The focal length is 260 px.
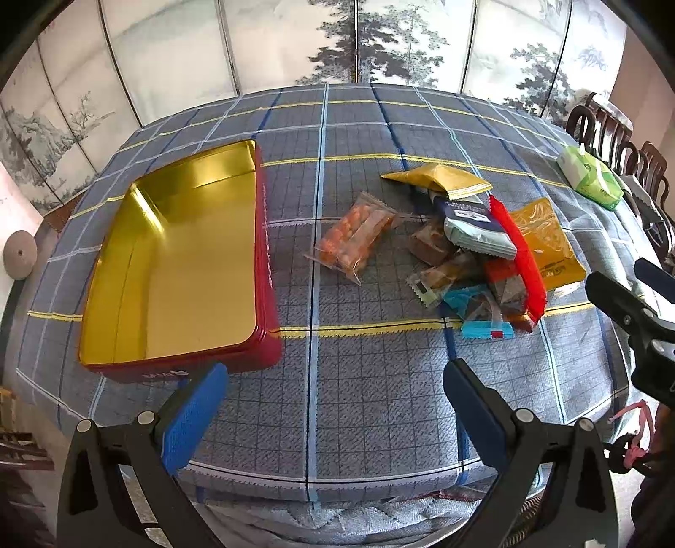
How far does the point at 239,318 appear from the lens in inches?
7.64

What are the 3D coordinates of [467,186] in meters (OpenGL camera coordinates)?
(0.124, 0.095, -0.210)

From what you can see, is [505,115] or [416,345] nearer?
[416,345]

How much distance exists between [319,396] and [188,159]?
0.938ft

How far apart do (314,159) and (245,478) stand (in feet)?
1.091

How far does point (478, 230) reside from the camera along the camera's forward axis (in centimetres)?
16.5

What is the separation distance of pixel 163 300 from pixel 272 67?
1.015 meters

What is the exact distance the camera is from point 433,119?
364mm

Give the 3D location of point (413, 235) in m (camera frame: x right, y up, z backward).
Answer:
(0.064, 0.042, -0.206)

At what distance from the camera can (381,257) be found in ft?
0.714

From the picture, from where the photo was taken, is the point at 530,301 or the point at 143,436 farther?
the point at 530,301

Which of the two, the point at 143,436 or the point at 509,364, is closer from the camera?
the point at 143,436

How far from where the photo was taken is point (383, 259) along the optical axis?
0.710ft

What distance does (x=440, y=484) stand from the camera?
125mm

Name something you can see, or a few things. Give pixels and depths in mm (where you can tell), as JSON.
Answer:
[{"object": "yellow packet", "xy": [443, 179], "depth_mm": 208}, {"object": "blue-and-white packet", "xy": [475, 230], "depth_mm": 165}, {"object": "open red tin", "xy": [270, 295]}]

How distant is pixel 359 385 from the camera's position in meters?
0.165

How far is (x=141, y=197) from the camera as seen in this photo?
0.247 m

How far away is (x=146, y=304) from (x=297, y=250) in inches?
6.28
